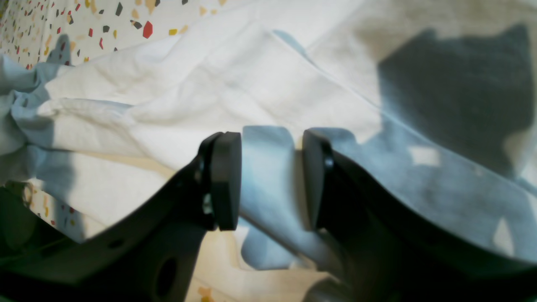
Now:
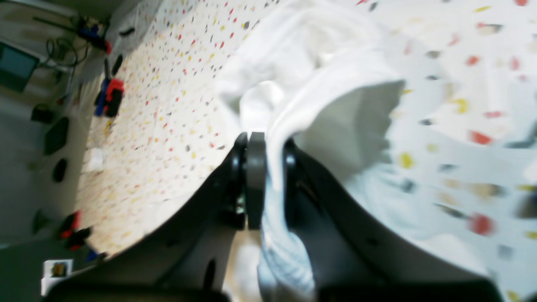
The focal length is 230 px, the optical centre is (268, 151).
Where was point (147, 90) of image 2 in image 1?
out of view
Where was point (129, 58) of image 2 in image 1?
out of view
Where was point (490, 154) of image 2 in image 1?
out of view
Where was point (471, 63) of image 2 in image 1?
out of view
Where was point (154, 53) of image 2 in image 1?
out of view
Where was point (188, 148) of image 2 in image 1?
out of view
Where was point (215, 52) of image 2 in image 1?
out of view
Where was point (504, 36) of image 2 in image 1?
out of view
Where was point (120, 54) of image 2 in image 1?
out of view
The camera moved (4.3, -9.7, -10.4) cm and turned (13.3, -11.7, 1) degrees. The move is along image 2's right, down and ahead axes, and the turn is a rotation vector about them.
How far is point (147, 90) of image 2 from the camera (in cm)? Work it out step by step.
Match in image 1: out of view, so can't triangulate
Depth ≈ 48.2 cm
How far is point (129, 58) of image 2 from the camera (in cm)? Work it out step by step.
Match in image 1: out of view, so can't triangulate
Depth ≈ 58.0 cm
